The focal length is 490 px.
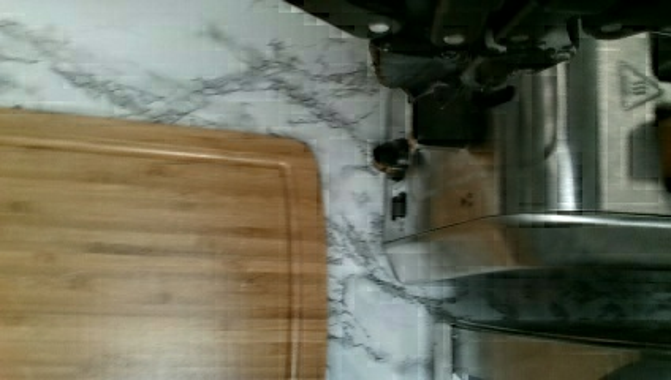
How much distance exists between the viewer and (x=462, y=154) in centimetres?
24.0

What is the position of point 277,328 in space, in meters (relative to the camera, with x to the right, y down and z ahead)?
(-0.043, 0.094, 0.320)

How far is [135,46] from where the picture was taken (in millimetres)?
354

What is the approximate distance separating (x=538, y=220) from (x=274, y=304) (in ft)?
0.608

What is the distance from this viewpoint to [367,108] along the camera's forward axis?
38.3 centimetres

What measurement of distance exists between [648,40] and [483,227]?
103 mm

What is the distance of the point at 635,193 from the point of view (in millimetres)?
199

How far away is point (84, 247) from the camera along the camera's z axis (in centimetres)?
30.3

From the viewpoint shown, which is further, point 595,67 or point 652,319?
point 652,319

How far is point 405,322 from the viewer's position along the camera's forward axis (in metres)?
0.357

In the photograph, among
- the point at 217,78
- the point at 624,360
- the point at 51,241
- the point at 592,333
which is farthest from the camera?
the point at 217,78

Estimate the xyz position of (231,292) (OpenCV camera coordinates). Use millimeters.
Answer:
(-72, 70, 318)

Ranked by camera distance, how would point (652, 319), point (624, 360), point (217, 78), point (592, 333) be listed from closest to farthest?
point (624, 360)
point (592, 333)
point (217, 78)
point (652, 319)

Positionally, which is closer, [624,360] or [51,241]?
[624,360]

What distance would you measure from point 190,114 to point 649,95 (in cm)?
28.0

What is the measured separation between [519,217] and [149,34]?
0.292 meters

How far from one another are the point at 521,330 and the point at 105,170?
10.52 inches

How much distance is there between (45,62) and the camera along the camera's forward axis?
0.338 metres

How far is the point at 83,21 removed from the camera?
350mm

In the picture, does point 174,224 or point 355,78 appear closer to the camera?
point 174,224

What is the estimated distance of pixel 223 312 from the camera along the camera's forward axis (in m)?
0.314

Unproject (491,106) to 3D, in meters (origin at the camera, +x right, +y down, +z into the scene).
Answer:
(0.067, -0.036, 0.223)

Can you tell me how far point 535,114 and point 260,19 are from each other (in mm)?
245
